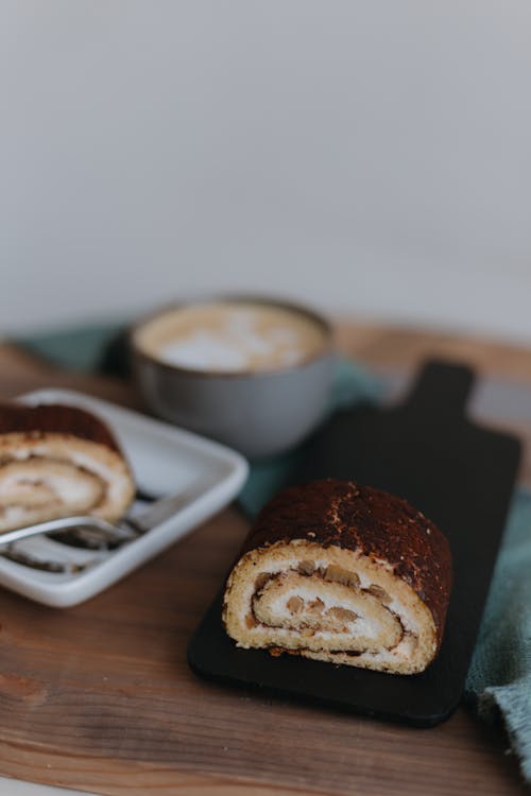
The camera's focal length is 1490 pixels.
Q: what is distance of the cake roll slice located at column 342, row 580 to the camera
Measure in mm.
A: I'd say 598 mm.
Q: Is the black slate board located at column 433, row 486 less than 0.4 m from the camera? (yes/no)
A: no
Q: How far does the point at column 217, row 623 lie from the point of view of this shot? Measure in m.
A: I'd estimate 0.615 m.
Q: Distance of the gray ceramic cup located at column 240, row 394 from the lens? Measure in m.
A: Around 0.732 m.
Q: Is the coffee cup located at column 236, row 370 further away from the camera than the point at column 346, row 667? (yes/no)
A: yes
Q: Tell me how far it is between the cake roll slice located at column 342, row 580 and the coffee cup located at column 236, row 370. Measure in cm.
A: Straight line: 18.4 cm.
